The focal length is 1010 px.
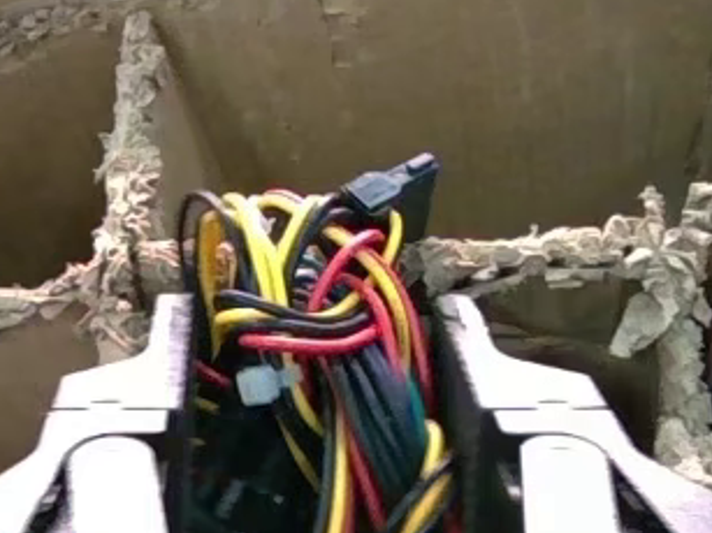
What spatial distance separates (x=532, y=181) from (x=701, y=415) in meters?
0.112

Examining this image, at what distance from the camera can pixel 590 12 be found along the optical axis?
0.228 m

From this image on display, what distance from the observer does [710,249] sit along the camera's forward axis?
165mm

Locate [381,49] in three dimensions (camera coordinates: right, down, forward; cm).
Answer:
(0.5, -4.9, 23.4)

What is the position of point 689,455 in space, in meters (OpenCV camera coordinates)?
(0.047, 0.027, 0.149)

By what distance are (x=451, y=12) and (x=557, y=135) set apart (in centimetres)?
4.1

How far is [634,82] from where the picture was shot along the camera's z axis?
0.238m

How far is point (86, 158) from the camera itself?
0.249 meters

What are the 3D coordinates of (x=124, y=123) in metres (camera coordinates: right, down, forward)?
(-0.047, -0.029, 0.202)

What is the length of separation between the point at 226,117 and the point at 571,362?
110 millimetres

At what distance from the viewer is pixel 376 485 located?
5.12 inches

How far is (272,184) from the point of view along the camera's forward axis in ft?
0.842

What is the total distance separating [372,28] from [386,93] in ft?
0.054

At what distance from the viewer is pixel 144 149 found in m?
0.197

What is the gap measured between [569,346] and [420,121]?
88 mm

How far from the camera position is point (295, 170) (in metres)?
0.254

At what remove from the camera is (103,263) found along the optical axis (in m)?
0.176
